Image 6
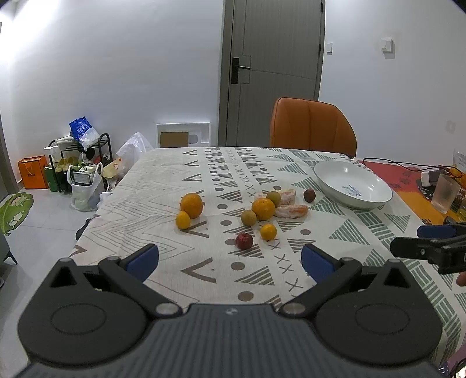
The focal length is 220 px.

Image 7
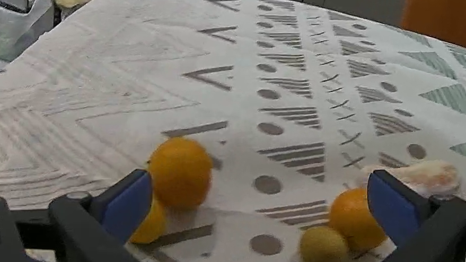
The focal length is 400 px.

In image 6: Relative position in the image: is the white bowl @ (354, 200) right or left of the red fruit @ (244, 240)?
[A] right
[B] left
A
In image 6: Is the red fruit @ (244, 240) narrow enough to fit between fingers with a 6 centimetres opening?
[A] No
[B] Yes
B
